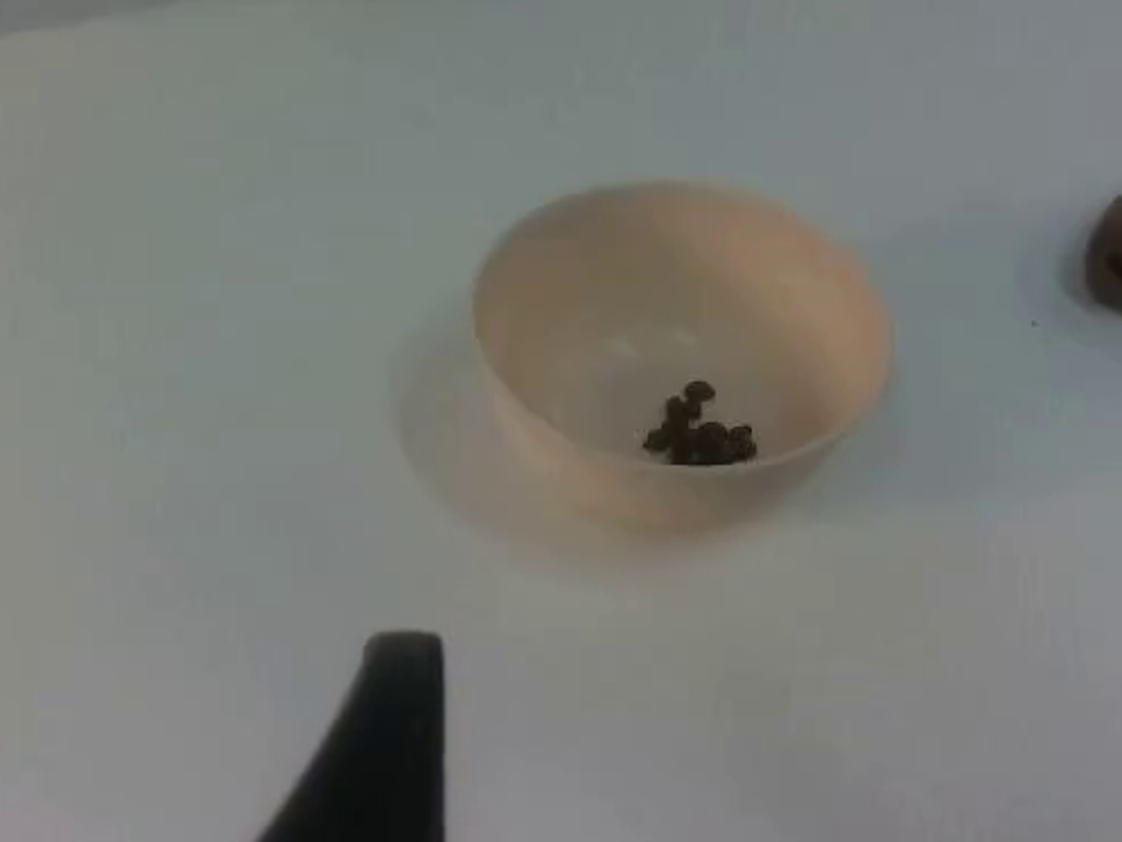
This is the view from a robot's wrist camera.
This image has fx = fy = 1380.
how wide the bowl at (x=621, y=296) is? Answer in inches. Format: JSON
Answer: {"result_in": 5.6}
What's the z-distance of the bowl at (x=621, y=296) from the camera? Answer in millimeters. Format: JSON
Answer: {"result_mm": 550}
